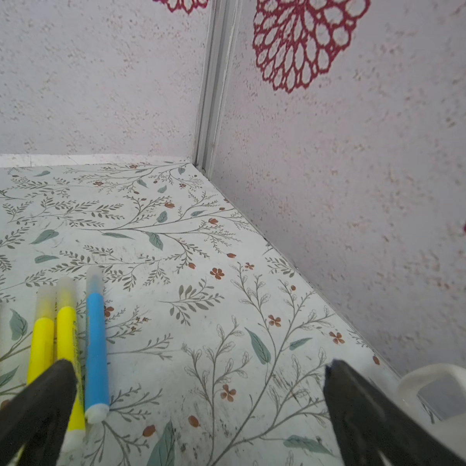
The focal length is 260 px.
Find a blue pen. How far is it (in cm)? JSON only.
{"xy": [96, 371], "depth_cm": 19.1}
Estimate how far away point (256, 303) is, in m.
0.279
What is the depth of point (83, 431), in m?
0.165
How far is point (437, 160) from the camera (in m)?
0.244
